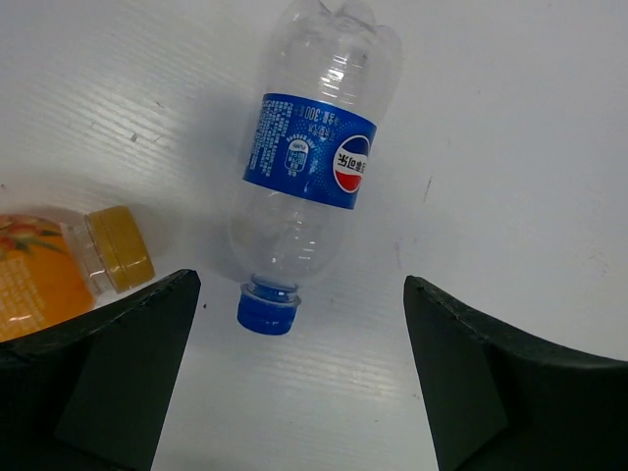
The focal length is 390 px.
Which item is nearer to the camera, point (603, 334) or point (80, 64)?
point (80, 64)

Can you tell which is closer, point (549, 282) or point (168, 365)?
point (168, 365)

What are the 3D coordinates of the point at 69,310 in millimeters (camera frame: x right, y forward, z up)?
(-101, 158, -29)

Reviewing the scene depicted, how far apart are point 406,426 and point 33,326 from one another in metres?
0.247

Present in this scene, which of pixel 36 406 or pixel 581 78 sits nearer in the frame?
pixel 36 406

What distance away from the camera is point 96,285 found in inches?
6.50

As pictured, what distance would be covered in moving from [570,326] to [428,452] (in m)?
0.152

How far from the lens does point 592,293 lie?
0.306 m

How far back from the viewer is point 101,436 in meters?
0.086

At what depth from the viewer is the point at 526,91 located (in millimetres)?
248

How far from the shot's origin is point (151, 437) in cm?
11.2

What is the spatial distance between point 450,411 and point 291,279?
111 millimetres

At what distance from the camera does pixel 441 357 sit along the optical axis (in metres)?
0.107

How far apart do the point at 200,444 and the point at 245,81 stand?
0.219 meters

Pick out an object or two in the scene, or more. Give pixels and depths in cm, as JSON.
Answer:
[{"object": "Pepsi-labelled bottle", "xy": [309, 147], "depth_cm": 16.2}]

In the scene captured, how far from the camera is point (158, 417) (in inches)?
4.60

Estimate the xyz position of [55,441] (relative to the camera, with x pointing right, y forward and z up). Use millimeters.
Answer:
(-48, 71, -38)

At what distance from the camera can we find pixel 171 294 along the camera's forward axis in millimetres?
125
